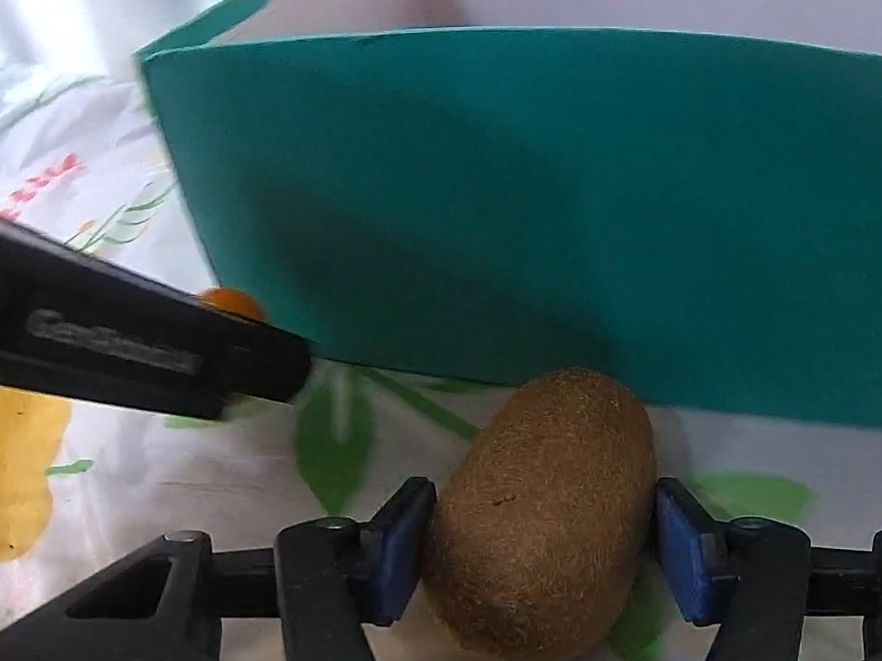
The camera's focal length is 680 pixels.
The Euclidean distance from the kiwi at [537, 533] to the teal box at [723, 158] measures 3 inches.
